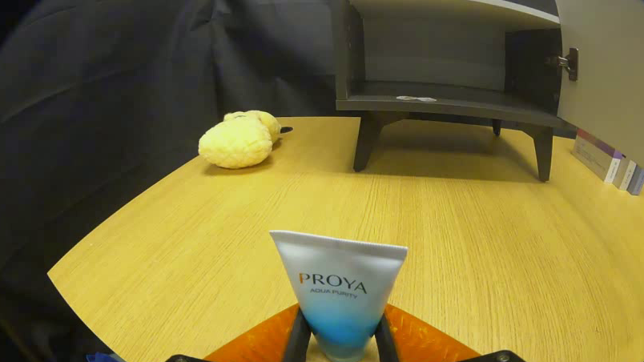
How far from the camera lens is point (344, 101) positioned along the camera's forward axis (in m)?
0.328

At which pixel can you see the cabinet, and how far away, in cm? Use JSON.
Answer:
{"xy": [443, 33], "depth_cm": 44.5}

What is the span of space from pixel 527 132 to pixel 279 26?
0.800 meters

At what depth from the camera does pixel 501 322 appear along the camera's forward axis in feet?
0.481

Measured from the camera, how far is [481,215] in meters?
0.273

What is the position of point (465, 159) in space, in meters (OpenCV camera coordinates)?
(0.245, -0.045, 0.402)

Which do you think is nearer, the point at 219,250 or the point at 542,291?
the point at 542,291

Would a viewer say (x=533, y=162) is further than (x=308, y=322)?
Yes

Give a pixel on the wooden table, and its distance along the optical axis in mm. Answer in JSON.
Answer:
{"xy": [507, 257], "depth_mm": 209}

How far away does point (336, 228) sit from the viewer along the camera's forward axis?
0.280 metres

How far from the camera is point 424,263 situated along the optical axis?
0.733 ft

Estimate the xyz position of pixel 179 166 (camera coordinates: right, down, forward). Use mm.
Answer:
(-498, -65, 822)

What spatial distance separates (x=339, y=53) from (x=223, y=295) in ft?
1.139

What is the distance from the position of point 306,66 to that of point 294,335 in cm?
84.6

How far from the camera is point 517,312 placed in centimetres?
15.0

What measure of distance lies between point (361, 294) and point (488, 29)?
64.7cm

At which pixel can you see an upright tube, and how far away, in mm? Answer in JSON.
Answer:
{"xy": [340, 289], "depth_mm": 94}

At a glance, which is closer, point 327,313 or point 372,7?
point 327,313

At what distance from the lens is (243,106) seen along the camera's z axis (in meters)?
0.877

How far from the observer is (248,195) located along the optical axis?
35.8 cm
